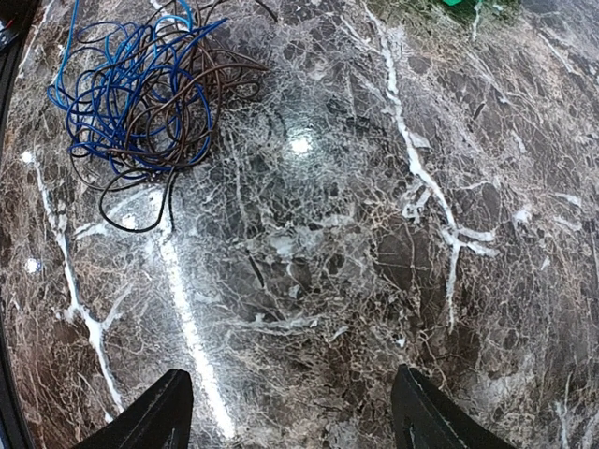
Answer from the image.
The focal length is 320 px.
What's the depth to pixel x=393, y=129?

17.2 cm

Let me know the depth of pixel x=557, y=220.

14.4 cm

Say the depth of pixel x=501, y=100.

16.6 cm

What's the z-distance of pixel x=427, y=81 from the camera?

17.6 cm

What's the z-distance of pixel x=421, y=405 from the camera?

7.1 cm

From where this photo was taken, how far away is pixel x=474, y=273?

14.7 cm

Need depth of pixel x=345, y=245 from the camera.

16.0 cm

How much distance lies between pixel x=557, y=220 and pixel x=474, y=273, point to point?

6.8 cm

